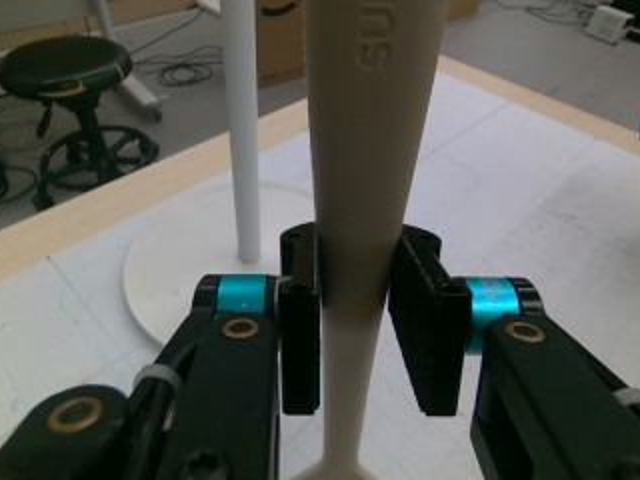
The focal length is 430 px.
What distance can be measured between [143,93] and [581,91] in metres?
2.022

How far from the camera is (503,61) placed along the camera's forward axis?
7.601 feet

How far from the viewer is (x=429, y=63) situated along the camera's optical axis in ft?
0.228

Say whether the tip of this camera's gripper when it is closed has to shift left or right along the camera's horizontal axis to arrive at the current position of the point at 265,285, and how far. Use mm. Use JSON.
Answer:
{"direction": "left", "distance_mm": 20}

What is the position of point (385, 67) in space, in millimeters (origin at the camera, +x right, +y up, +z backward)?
(10, 27, -67)

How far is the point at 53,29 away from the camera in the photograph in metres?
2.061

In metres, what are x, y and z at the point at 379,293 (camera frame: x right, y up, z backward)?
(0.014, -0.013, -0.107)

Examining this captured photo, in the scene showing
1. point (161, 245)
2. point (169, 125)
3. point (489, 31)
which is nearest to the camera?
point (161, 245)

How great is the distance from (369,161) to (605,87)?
263.0 cm

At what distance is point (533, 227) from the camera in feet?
1.437

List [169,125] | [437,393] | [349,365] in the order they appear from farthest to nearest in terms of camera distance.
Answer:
[169,125], [349,365], [437,393]

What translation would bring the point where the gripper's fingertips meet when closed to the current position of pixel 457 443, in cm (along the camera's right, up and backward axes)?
(8.0, -12.6, -17.0)

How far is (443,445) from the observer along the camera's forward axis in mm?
281

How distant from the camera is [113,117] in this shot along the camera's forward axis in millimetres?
1680

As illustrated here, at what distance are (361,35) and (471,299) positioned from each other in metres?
0.047

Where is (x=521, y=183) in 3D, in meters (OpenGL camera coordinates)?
(0.226, 0.064, -0.489)

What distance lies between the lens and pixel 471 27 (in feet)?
8.700

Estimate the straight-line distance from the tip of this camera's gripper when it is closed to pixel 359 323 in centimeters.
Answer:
1.6

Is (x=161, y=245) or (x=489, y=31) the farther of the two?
(x=489, y=31)

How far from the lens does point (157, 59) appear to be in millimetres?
2079

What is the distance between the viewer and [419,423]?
0.290m

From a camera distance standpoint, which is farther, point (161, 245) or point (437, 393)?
point (161, 245)

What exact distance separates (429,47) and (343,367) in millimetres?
98

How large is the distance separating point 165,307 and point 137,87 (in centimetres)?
167.9

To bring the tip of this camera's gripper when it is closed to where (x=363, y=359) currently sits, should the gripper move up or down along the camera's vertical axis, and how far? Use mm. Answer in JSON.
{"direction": "down", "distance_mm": 30}

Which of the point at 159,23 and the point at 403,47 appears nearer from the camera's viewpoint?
the point at 403,47

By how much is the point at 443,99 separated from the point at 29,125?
1.646 m
